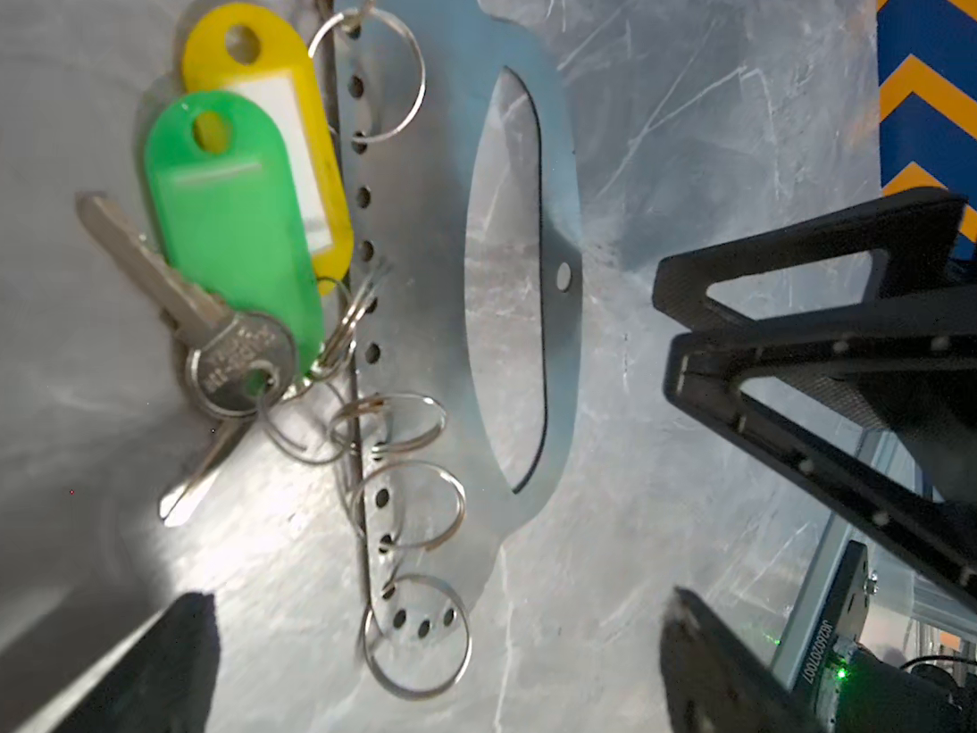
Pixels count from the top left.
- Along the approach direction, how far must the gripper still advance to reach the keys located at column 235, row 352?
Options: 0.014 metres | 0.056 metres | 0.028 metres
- 0.028 metres
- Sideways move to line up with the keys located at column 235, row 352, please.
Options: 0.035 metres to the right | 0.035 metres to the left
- 0.035 metres to the left
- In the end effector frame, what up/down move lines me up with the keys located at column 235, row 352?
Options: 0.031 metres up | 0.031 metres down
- 0.031 metres up
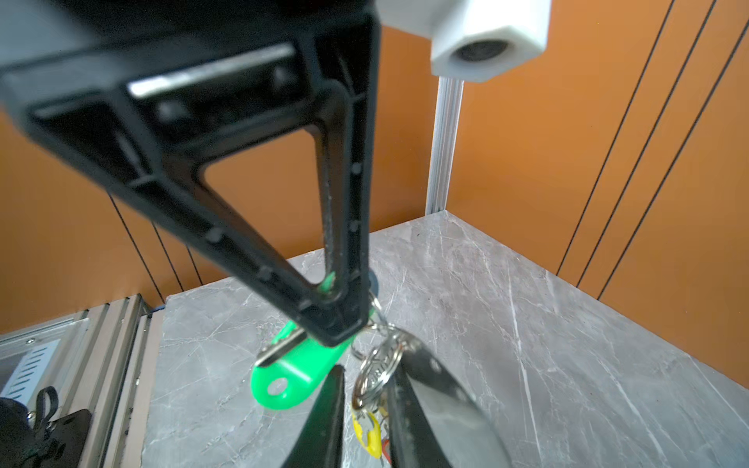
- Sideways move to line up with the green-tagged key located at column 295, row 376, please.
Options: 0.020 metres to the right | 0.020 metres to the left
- 0.020 metres to the left
